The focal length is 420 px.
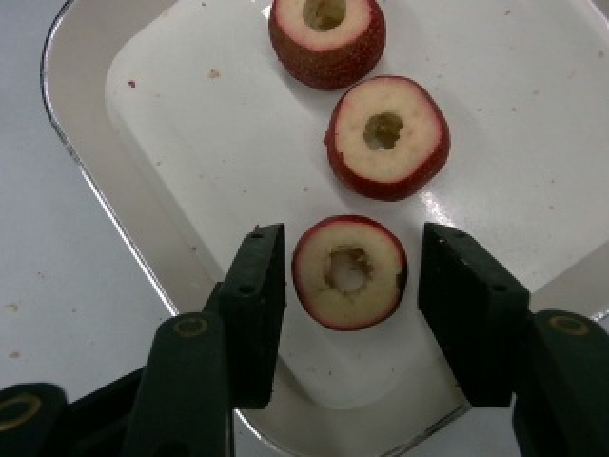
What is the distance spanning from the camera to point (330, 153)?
10.4 centimetres

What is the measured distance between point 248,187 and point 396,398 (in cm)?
7.3

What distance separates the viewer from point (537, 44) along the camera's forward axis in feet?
0.371

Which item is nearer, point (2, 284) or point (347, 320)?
point (347, 320)

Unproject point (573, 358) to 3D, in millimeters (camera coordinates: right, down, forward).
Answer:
(37, 18, 56)

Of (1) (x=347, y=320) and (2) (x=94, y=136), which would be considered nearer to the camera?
(1) (x=347, y=320)

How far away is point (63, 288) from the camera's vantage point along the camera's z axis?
5.27 inches

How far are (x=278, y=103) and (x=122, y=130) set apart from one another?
0.165 feet

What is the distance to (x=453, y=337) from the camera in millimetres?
79

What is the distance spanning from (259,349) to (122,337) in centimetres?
7.8

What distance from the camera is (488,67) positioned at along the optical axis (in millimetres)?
115

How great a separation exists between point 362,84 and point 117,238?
89 mm

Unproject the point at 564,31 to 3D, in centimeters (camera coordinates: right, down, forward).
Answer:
(7.3, -5.5, 11.2)

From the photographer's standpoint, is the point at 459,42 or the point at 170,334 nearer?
the point at 170,334

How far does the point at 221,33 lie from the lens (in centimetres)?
12.8

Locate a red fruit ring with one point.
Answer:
(349, 271)

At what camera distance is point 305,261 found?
0.333 feet

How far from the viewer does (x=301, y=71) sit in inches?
4.23
